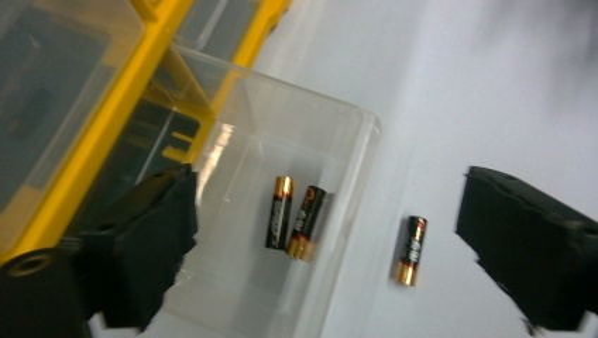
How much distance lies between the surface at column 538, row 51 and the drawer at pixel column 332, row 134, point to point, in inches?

9.0

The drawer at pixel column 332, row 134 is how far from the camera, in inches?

7.6

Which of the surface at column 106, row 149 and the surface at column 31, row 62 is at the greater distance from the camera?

surface at column 106, row 149

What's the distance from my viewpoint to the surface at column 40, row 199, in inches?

4.7

